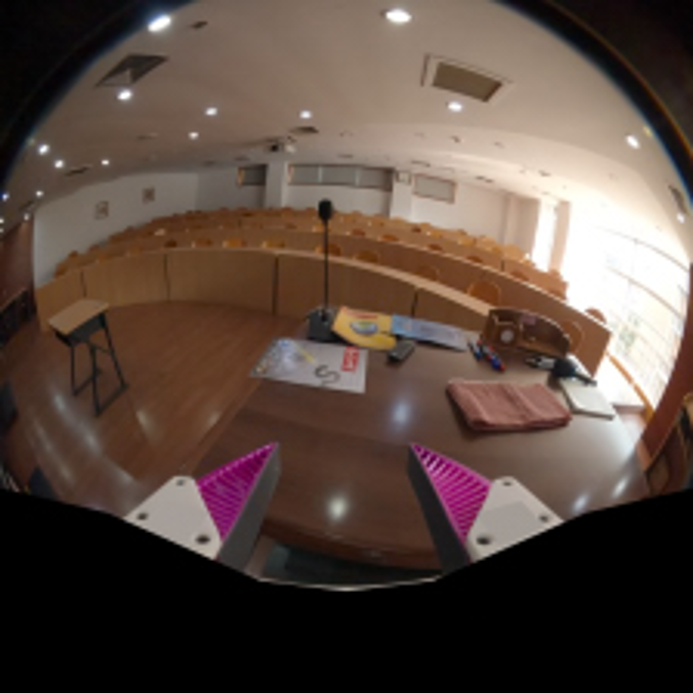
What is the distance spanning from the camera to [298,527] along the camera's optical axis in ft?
1.071

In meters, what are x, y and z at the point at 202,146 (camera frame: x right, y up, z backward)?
(-2.547, 3.503, -3.222)

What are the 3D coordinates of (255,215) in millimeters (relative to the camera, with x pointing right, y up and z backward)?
(-2151, 3060, -5572)

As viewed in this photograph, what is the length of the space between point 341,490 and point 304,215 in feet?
21.534

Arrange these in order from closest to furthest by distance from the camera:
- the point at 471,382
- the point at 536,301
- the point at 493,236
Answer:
the point at 471,382, the point at 536,301, the point at 493,236

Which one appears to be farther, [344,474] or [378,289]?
[378,289]

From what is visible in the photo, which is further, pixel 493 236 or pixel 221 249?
pixel 493 236

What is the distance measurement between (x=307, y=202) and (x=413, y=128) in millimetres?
5207

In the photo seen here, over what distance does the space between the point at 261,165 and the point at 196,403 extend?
25.070ft

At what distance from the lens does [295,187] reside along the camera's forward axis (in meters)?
6.830

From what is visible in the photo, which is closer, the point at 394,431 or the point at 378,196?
the point at 394,431

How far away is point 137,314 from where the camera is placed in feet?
9.496

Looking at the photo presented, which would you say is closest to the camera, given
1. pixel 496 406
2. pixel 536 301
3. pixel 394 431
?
pixel 394 431

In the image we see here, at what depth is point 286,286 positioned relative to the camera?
9.952ft

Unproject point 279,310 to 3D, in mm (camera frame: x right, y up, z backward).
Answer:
(-814, 421, -3210)

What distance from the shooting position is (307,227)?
183.60 inches

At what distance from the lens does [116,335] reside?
233.4 cm

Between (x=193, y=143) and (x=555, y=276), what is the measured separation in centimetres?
622.4

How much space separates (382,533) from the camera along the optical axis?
1.074ft

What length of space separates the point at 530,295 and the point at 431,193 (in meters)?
5.241

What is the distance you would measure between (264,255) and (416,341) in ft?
8.447

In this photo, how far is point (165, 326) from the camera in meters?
2.656

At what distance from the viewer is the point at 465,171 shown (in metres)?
4.486
